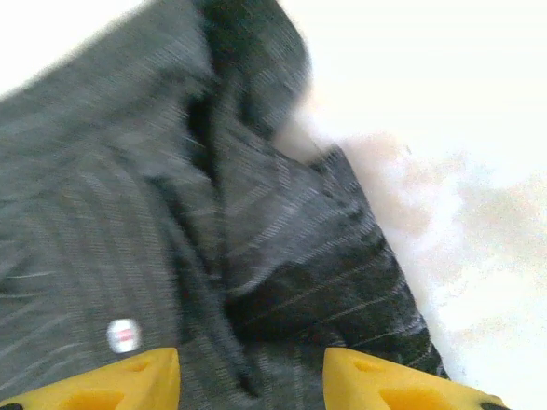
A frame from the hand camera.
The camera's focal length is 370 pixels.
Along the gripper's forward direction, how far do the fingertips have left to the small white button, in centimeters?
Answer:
2.7 centimeters
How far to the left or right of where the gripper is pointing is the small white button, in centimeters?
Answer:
left: 4.4 centimeters
